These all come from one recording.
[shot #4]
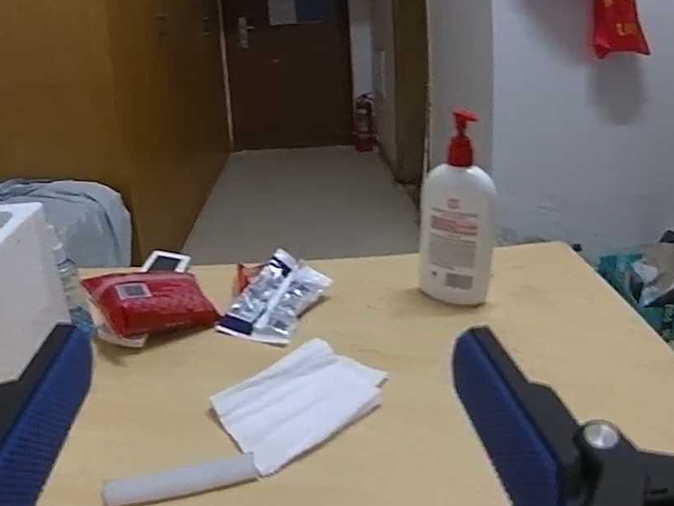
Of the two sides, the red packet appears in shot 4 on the left.
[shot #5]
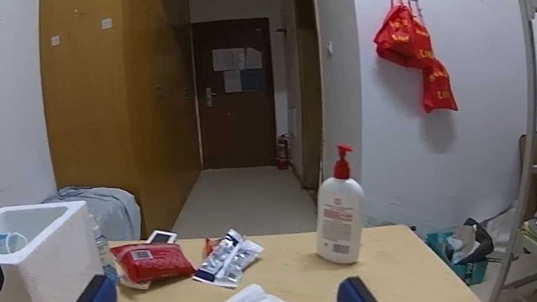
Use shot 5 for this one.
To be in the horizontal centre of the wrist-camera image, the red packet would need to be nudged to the right.
